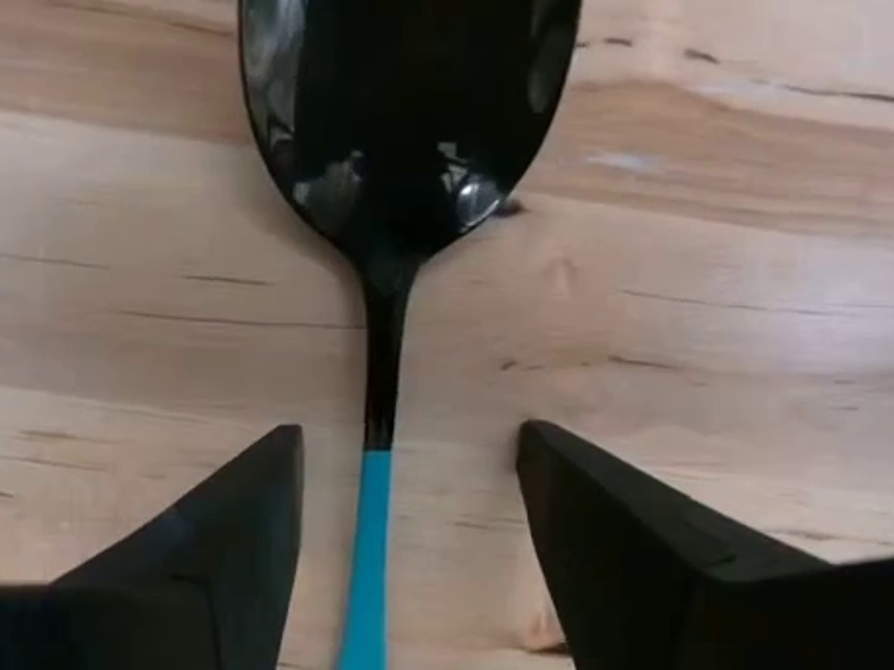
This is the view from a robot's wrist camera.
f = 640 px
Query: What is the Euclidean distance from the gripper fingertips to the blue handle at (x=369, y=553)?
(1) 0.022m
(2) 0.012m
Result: 1
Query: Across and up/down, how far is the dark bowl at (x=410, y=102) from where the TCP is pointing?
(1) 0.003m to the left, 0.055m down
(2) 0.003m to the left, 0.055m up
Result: 2
